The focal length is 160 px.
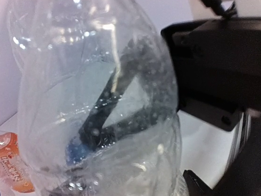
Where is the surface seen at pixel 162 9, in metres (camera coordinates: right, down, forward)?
(0.118, -0.327, 0.526)

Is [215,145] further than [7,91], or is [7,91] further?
[7,91]

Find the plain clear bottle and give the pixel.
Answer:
[101, 104]

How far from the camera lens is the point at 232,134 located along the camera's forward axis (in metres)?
0.350

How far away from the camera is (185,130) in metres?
0.388

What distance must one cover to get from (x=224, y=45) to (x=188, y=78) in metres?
0.047

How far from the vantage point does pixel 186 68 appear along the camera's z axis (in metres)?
0.103

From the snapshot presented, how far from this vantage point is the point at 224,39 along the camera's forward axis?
59 millimetres

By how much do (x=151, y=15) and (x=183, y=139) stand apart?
468 millimetres

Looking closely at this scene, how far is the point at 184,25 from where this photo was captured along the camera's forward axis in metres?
0.093

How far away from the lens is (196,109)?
0.109 m

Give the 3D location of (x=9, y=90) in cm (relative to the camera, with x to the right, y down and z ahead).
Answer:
(-46.5, -2.6, 49.9)

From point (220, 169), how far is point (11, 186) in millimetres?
458

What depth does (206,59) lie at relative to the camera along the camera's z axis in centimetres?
7.4

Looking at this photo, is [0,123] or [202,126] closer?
[202,126]

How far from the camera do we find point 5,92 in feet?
1.595

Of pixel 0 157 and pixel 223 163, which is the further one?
pixel 223 163
